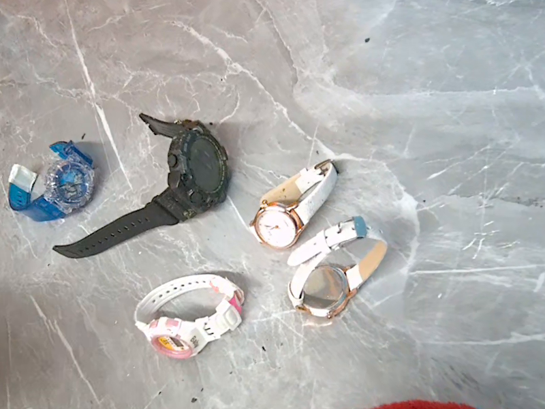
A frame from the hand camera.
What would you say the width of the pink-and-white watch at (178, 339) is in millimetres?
Approximately 60 mm.

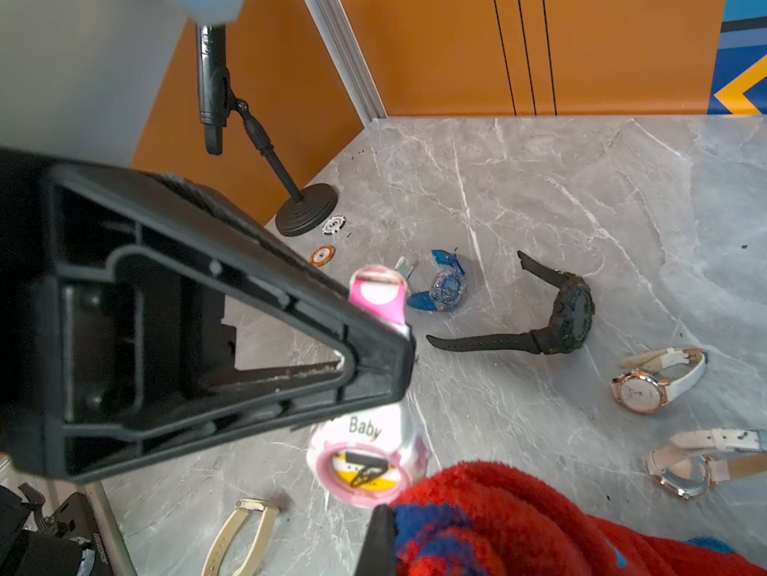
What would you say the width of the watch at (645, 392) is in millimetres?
Approximately 42 mm.

